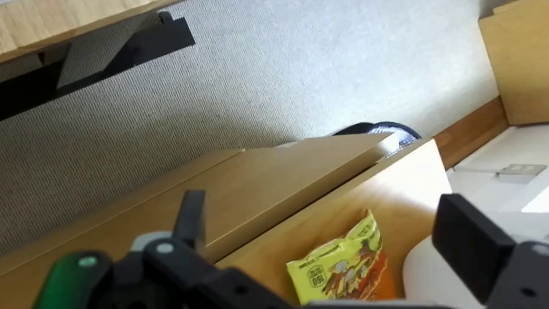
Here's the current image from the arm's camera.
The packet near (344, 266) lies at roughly 41.1cm from the camera.
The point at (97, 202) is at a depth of 102.2cm.
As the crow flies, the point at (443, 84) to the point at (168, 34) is 106.5cm.
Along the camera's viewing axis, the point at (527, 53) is 163.5cm out.
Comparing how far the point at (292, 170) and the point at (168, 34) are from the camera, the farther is the point at (168, 34).
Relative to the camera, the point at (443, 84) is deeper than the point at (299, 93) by 31.7cm.
